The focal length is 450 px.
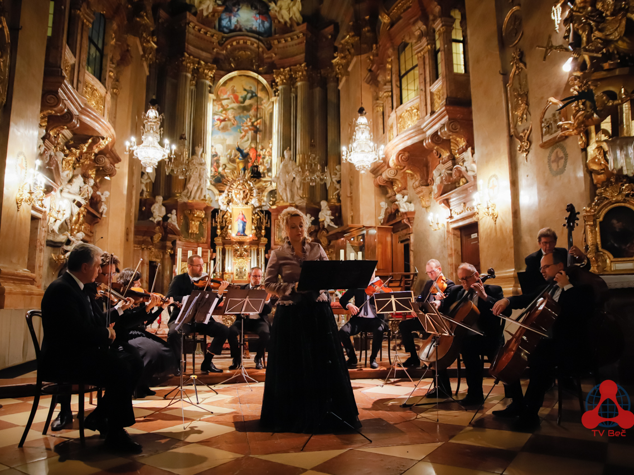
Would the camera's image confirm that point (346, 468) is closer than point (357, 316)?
Yes

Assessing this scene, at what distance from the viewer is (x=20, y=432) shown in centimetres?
341

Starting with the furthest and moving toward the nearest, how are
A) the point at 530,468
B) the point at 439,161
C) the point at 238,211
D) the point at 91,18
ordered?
the point at 238,211 → the point at 439,161 → the point at 91,18 → the point at 530,468

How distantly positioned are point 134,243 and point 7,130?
28.5 feet

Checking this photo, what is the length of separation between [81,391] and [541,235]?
4.50 meters

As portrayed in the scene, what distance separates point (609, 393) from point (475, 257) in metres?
7.03

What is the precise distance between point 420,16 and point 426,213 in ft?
16.8

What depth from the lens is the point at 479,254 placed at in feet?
31.6

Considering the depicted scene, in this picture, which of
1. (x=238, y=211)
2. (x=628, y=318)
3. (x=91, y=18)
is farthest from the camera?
(x=238, y=211)

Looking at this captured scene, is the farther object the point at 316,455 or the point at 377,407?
the point at 377,407

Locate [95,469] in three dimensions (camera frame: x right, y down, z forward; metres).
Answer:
(-1.28, 1.35, 2.61)

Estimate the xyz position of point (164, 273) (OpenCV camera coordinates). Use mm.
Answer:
(-5470, 1302, 16149)

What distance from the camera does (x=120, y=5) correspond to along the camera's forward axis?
11350mm

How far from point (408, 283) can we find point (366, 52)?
7962mm

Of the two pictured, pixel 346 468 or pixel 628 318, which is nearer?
pixel 346 468

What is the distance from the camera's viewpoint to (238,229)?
17076mm

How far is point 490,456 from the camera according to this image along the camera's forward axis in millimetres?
2747

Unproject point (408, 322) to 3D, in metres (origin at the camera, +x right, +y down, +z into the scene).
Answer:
(1.35, 1.26, 6.64)

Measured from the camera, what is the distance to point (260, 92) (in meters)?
19.4

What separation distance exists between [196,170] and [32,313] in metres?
14.0

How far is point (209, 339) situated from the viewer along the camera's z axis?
9.82 m

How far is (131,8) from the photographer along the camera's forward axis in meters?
13.0

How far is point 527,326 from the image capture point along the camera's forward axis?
3265 mm
